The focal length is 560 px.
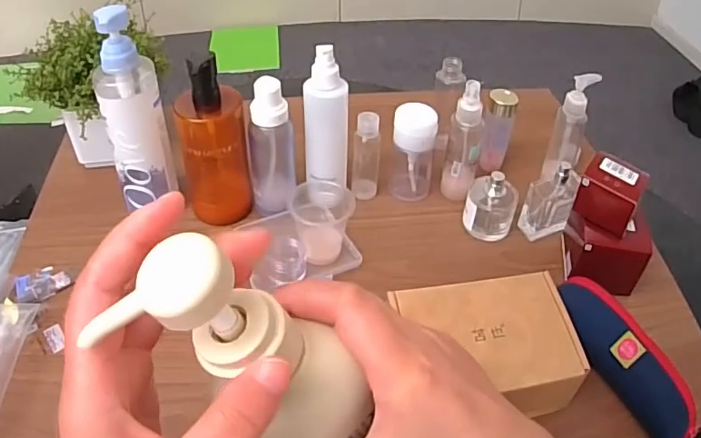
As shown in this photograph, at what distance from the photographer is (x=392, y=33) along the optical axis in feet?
7.552

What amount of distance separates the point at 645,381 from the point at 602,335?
6.0 centimetres

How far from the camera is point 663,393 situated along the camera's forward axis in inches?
16.38

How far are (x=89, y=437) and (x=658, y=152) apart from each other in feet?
6.675

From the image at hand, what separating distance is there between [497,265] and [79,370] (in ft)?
1.534

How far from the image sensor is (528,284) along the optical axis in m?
0.479

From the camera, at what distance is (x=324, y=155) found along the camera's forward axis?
58.1 cm

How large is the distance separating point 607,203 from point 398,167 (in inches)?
9.48

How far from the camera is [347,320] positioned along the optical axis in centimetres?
21.4

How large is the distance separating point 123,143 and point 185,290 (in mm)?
418

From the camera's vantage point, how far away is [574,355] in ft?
1.394

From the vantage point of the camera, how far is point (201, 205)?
59.1 cm

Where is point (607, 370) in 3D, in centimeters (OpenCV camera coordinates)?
(23.1, 13.2, 44.4)

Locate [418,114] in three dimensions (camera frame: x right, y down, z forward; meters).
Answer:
(0.074, -0.109, 0.584)

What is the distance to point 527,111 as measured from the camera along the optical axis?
2.610 feet

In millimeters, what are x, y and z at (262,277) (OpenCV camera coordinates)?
(-87, 58, 549)

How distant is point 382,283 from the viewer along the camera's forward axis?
537 mm
